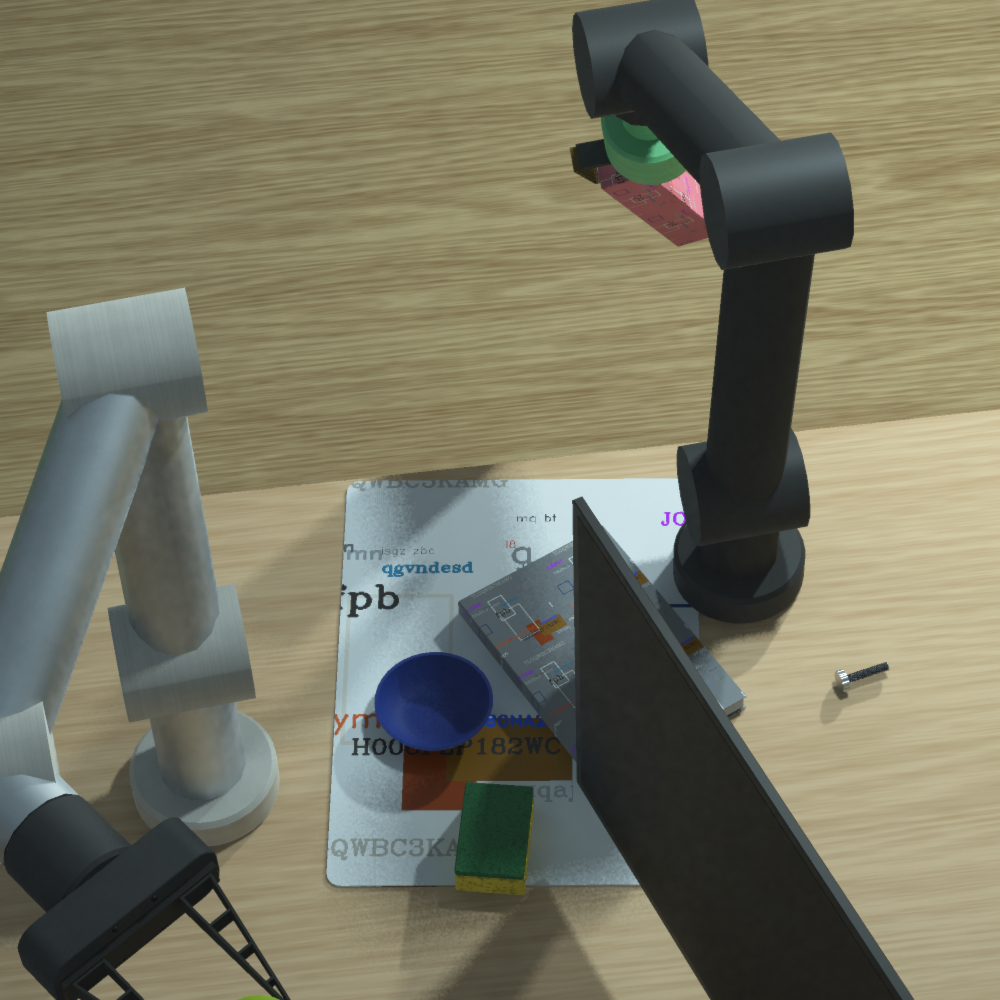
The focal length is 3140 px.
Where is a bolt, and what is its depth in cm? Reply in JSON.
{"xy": [858, 675], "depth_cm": 267.1}
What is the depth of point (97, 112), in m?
4.23
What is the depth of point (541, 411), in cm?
389.0
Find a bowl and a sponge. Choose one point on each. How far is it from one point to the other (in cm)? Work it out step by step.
Bowl: pixel (433, 701), depth ≈ 267.5 cm
Sponge: pixel (494, 838), depth ≈ 255.7 cm
Gap in the image plane ≈ 11.6 cm
Depth gap = 267.5 − 255.7 = 11.8 cm
Straight-line distance = √(gap in the image plane² + depth gap²) = √(11.6² + 11.8²) = 16.5 cm
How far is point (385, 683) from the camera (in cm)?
266.7
